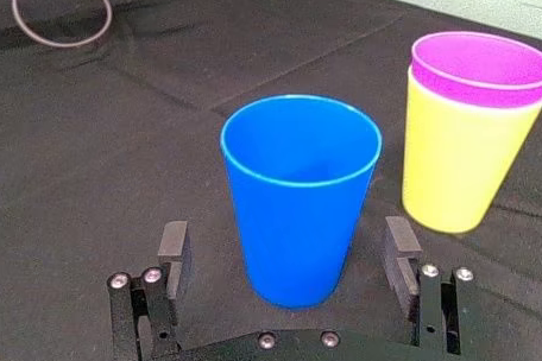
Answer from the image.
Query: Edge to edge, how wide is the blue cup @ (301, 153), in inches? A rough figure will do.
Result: 2 inches
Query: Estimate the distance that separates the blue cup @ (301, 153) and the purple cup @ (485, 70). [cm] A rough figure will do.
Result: 11 centimeters
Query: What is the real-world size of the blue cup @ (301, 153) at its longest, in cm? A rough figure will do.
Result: 9 centimeters
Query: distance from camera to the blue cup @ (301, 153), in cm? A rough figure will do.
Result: 23 centimeters
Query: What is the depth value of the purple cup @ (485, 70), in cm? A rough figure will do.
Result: 25 centimeters
